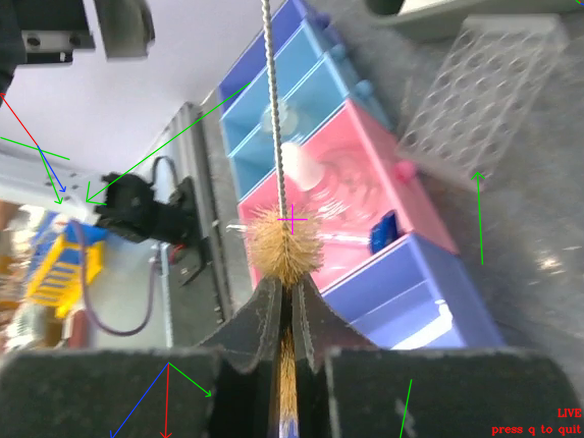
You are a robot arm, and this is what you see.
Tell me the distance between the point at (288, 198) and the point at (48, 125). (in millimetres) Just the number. 622
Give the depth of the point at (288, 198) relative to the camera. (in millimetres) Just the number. 442
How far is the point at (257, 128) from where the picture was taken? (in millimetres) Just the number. 464
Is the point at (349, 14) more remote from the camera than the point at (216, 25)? No
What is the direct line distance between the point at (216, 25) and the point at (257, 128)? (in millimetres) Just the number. 378
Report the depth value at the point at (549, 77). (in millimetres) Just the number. 311
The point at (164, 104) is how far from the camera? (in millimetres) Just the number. 827
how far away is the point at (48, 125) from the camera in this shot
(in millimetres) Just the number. 796
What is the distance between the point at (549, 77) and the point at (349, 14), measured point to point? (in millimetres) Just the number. 293
